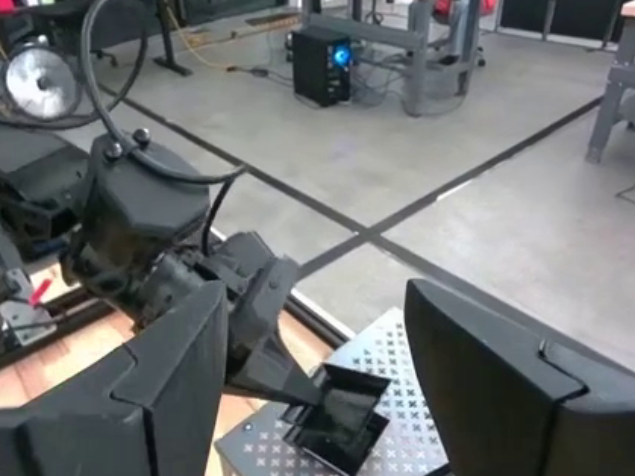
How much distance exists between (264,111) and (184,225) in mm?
3518

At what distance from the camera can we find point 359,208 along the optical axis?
2.552m

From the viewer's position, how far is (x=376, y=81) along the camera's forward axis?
12.137 ft

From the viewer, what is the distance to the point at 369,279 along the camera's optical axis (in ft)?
6.913

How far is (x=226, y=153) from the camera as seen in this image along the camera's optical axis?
10.188 ft

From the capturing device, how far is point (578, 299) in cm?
200.5

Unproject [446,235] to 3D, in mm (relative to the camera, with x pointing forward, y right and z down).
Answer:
(2359, 596, -13)

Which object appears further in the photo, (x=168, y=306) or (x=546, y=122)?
(x=546, y=122)

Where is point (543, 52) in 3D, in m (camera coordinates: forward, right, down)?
(4.585, 2.049, -1.693)

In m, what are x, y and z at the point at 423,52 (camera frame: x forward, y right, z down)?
(3.288, 0.697, -1.230)

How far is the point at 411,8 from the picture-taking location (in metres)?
3.176

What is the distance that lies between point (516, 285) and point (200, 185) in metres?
1.982

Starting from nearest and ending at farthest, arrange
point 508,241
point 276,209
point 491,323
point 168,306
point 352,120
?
point 491,323 < point 168,306 < point 508,241 < point 276,209 < point 352,120

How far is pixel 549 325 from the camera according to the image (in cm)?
188.8

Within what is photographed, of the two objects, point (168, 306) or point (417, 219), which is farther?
point (417, 219)

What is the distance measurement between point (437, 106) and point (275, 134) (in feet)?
3.968

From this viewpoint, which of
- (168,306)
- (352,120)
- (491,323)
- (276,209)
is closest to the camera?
(491,323)

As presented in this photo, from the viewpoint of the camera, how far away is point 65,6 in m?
3.532

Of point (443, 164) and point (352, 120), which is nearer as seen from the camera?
point (443, 164)

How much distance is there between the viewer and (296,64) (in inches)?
146.07

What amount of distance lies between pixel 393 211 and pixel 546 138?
131.2 centimetres

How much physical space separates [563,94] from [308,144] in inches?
78.84

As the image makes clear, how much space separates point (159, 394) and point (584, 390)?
53 mm
